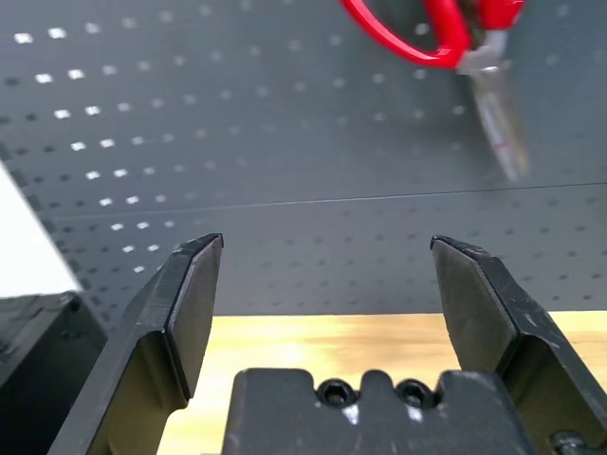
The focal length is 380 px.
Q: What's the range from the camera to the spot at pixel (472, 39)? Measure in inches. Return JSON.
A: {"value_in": 7.2}
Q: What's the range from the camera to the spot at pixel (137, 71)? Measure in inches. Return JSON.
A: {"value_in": 8.9}
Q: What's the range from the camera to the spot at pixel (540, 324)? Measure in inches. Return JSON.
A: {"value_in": 3.1}
